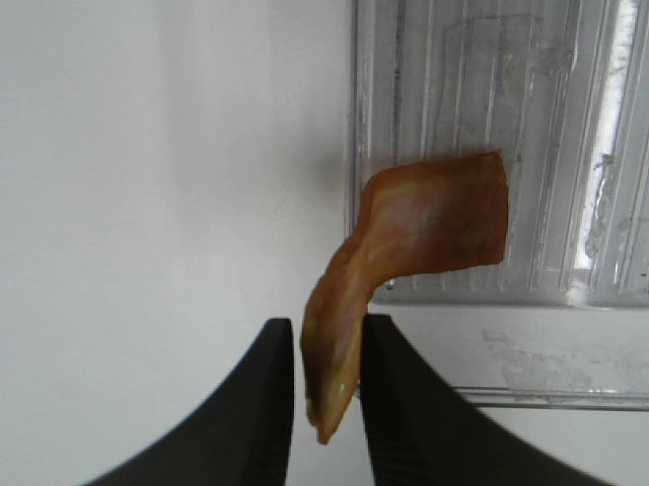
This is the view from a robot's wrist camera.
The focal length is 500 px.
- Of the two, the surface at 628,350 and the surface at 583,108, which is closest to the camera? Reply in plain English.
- Of the two, the surface at 628,350 and the surface at 583,108, the one nearest the camera is the surface at 583,108.
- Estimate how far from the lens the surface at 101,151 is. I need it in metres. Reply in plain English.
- The camera's distance to the surface at 101,151 comes out to 0.185 metres.
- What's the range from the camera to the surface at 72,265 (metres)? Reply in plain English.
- Measured from the camera, the surface at 72,265 is 0.200 metres away.
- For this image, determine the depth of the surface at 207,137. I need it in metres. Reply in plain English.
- As far as I can tell, the surface at 207,137 is 0.181 metres from the camera.
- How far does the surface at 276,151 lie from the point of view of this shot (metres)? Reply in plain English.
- The estimated depth of the surface at 276,151 from the camera is 0.182 metres.
